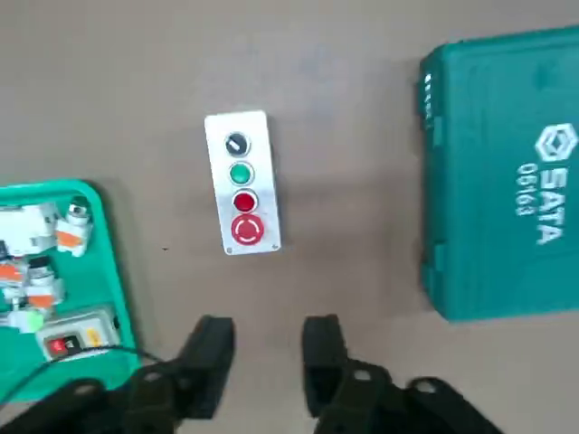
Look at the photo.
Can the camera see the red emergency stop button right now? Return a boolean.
true

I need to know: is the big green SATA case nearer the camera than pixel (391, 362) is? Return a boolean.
true

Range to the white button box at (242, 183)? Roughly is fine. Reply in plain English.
Looking through the camera, the white button box at (242, 183) is about 411 millimeters away.

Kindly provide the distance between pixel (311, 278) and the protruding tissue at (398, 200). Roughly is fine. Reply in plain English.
I can't tell, because I don't see any protruding tissue.

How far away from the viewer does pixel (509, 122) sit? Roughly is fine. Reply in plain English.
In this image, the depth of pixel (509, 122) is roughly 392 millimeters.

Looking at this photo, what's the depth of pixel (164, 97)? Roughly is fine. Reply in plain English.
The camera is separated from pixel (164, 97) by 457 millimeters.

